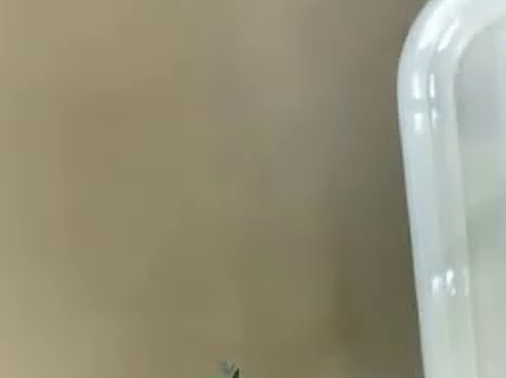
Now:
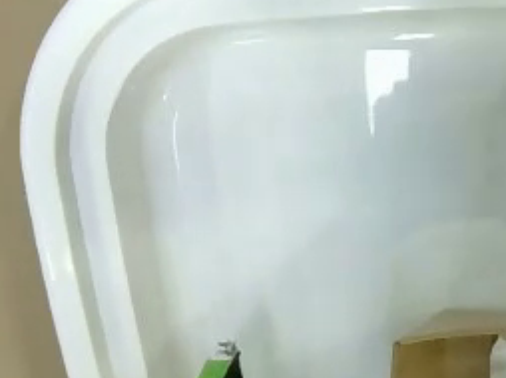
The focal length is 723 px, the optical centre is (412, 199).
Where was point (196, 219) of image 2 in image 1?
[487, 139]
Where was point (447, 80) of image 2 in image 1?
out of view
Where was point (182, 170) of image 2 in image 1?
[480, 107]
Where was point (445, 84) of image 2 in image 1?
out of view
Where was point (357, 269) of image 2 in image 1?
out of view
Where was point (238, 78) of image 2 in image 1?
out of view
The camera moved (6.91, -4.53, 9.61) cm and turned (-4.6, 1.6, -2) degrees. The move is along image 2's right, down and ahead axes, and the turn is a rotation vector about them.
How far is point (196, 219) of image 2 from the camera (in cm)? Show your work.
Match in image 1: (487, 139)
Lens distortion: too large to triangulate
Depth by eye ≈ 15.8 cm
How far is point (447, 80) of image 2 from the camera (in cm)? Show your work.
Match in image 1: out of view, so can't triangulate
Depth by eye ≈ 14.9 cm
